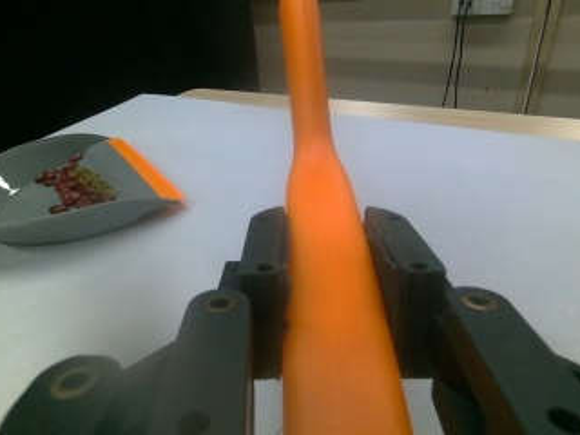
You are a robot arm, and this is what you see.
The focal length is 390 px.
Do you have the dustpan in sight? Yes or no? yes
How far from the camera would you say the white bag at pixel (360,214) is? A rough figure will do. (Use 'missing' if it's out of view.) missing
